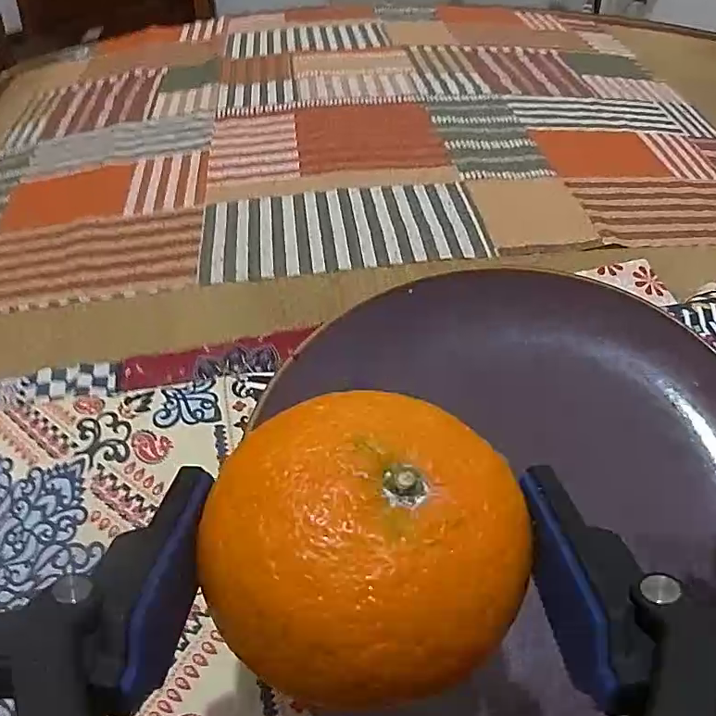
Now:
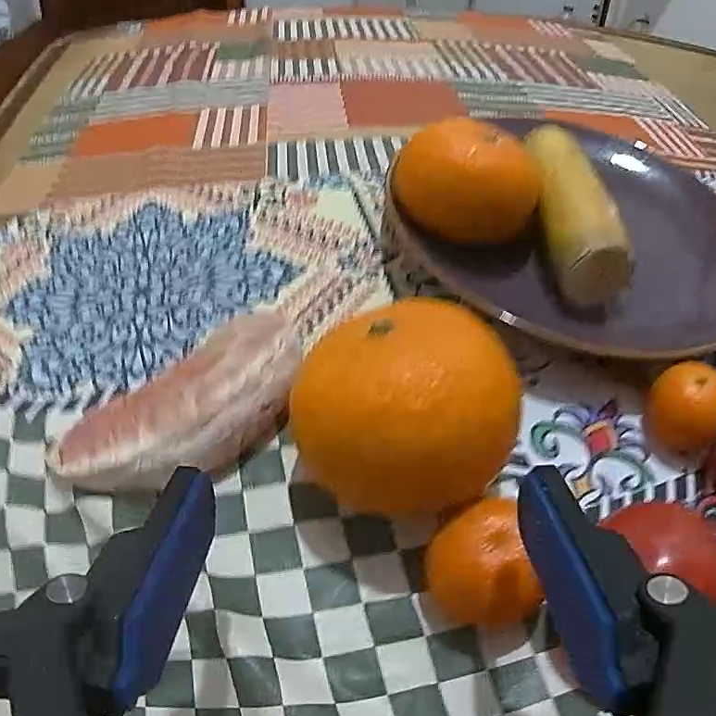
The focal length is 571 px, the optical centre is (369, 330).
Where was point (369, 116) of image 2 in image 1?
[325, 157]
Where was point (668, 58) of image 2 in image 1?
[671, 48]
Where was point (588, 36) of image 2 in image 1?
[583, 27]
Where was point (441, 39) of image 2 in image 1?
[416, 44]
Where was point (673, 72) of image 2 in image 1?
[678, 65]
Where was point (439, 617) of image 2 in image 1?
out of view
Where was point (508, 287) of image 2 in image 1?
hidden
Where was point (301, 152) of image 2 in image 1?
[242, 217]
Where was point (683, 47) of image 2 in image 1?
[686, 32]
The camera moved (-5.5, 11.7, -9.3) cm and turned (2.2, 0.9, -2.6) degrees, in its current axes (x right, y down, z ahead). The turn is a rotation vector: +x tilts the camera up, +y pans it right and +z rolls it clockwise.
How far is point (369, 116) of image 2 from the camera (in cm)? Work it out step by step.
Match in image 1: (325, 157)
Lens distortion: too large to triangulate
Depth by eye ≈ 76.0 cm
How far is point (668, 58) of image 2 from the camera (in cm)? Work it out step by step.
Match in image 1: (671, 48)
Lens distortion: too large to triangulate
Depth by eye ≈ 115.9 cm
